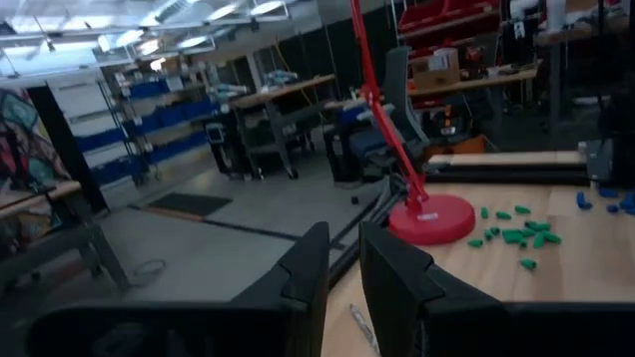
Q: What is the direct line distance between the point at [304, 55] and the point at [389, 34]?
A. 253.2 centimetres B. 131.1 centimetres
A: B.
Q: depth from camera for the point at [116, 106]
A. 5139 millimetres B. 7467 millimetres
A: A.
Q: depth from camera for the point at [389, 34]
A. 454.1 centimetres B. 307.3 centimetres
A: A.
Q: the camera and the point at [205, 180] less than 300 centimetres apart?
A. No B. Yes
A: A.
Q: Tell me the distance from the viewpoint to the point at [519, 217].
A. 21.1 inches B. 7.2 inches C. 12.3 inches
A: A.
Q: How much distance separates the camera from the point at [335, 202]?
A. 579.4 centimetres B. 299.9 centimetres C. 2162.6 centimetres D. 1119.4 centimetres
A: B.
